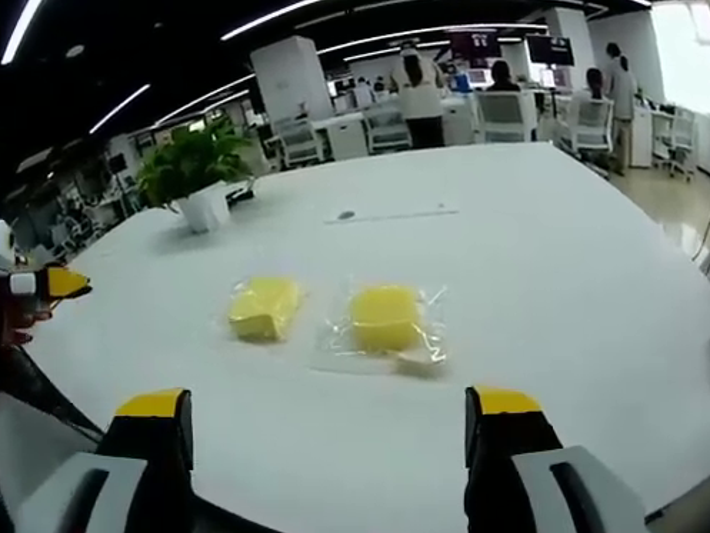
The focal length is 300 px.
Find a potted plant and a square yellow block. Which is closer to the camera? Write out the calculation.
Potted plant: pixel (186, 172), depth ≈ 71.2 cm
Square yellow block: pixel (383, 312), depth ≈ 32.4 cm
Comparison: 32.4 < 71.2
Closer to the camera: square yellow block
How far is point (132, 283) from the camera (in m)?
0.703
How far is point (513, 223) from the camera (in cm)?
47.0
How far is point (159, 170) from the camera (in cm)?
74.2
